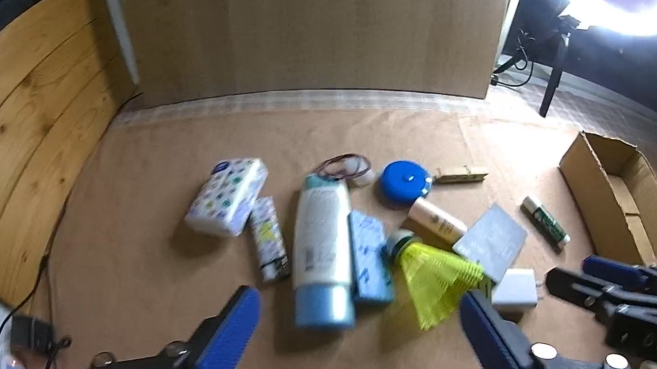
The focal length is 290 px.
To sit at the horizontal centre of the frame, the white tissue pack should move right.
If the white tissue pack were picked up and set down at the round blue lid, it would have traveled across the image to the right.
